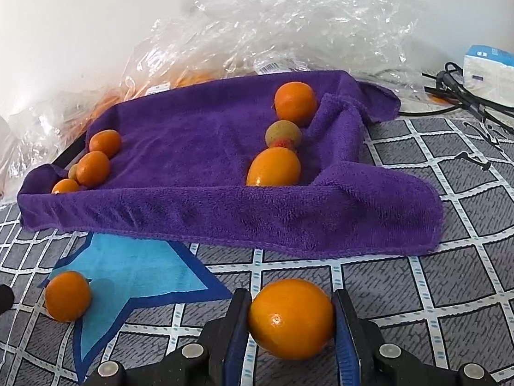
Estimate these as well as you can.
Distance of the purple towel from the lens? [cm]
Answer:
25.8 centimetres
How wide is the orange seen at 291,315 from the gripper's point of view? [cm]
Answer:
3.2 centimetres
Which has more distance from the camera: the orange seen at 291,315 or the yellow-green fruit seen at 281,130?
Answer:
The yellow-green fruit
